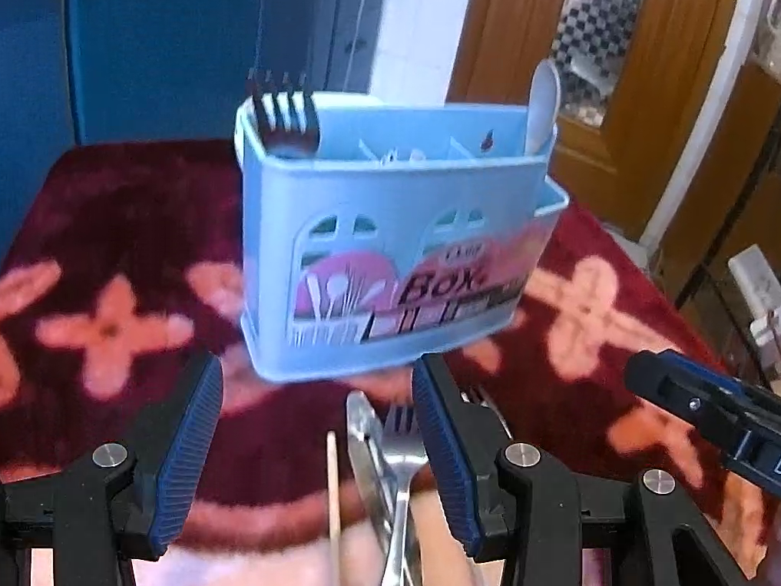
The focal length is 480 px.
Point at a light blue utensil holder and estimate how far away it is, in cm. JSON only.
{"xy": [375, 263], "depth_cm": 22.4}
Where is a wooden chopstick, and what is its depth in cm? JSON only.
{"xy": [332, 451], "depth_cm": 22.2}
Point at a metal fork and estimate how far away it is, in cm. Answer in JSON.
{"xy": [401, 444], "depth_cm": 21.8}
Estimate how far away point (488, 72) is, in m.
1.475
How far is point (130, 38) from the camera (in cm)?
62.9
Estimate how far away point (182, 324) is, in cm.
29.0
